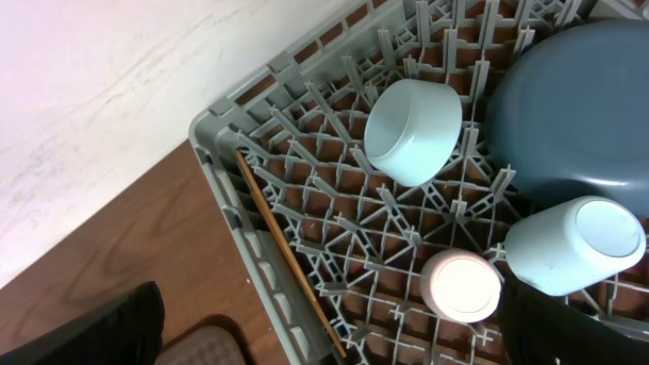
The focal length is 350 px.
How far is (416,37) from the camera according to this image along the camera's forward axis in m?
0.469

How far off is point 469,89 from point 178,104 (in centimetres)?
40.5

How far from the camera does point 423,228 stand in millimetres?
403

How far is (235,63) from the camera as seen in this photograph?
1.656 feet

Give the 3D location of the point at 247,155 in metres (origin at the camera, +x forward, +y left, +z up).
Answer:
(0.506, 0.113, 0.039)

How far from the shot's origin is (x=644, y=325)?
31.8 cm

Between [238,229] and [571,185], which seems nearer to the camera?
[571,185]

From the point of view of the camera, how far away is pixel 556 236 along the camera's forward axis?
26.9cm

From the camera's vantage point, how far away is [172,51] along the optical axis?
1.441 ft

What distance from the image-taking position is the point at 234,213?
15.93 inches

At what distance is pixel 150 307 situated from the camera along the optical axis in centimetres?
8.9

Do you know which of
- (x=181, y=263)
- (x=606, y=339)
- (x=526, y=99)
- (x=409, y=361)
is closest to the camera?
(x=606, y=339)

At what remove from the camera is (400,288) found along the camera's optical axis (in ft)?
1.311

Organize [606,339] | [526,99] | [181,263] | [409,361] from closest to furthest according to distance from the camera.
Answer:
1. [606,339]
2. [526,99]
3. [409,361]
4. [181,263]

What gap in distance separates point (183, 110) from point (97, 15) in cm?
17.5

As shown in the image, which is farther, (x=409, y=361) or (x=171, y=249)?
(x=171, y=249)

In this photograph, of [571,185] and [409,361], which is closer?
[571,185]

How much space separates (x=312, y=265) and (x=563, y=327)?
37.8 cm

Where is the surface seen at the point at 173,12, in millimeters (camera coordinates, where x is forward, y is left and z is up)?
(402, 177, 200)

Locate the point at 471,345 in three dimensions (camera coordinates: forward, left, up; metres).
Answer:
(0.363, -0.156, -0.172)

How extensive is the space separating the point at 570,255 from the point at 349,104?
315 millimetres

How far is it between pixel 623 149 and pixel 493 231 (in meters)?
0.137

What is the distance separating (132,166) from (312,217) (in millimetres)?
322
